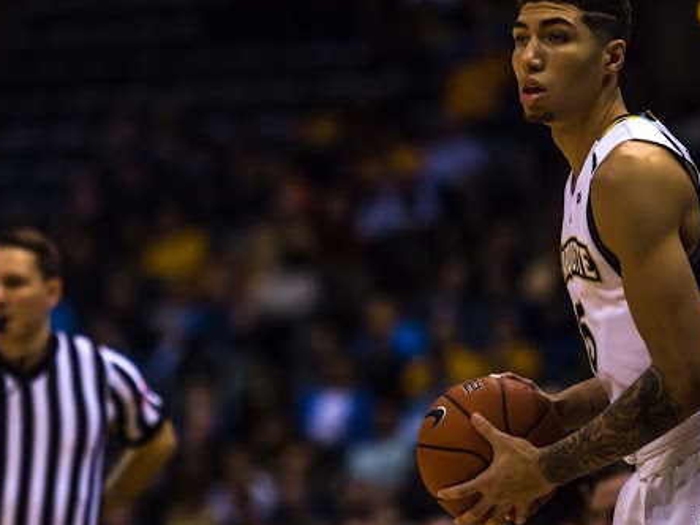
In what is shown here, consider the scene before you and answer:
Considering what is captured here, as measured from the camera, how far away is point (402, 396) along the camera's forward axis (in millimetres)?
25588

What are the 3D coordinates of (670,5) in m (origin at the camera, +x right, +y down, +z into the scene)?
(2.61, -2.09, 32.35)

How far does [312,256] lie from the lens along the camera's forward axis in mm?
28986

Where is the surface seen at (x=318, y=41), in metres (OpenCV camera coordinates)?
(-0.29, -2.00, 36.10)

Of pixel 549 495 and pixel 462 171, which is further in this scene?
pixel 462 171

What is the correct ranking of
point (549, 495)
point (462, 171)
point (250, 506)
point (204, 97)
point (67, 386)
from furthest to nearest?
point (204, 97), point (462, 171), point (250, 506), point (67, 386), point (549, 495)

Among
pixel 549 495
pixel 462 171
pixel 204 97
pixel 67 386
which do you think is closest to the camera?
pixel 549 495

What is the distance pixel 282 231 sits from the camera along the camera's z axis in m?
29.7

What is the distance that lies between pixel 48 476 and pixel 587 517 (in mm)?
1712

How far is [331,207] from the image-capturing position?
29.5 m

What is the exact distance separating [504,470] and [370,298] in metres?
19.5

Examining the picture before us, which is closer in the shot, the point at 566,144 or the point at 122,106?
the point at 566,144

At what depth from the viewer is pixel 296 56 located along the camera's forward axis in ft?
118

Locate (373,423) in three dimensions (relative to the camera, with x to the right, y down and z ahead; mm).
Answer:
(152, 1029, 25490)

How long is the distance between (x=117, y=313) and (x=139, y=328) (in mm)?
190

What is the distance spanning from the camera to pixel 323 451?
25076 millimetres

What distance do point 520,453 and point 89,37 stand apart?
31005mm

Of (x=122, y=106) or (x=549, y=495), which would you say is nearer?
(x=549, y=495)

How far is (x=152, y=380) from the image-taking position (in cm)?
2682

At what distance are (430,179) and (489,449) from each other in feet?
71.2

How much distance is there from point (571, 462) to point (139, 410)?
4.53 metres

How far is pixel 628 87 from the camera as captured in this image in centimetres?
2680

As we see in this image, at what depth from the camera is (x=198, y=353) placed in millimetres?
27450
